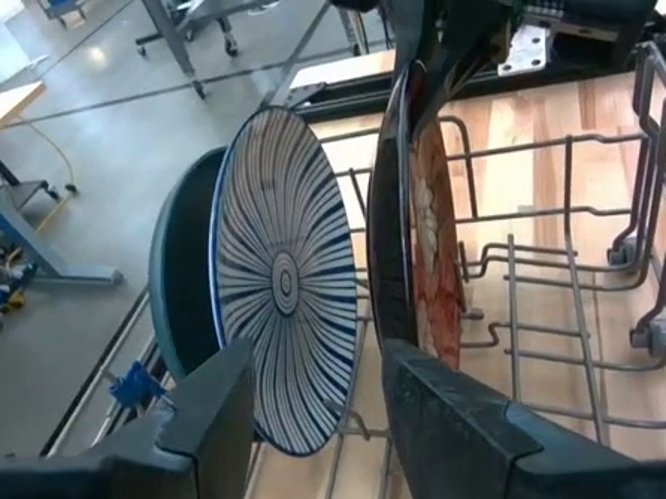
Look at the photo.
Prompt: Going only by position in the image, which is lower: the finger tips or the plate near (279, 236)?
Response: The finger tips

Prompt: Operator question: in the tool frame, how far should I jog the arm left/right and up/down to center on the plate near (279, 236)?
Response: 0.9 centimeters to the left; 2.8 centimeters down

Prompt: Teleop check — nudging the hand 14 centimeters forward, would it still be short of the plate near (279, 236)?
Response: Yes

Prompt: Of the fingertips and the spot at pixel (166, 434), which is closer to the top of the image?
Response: The fingertips

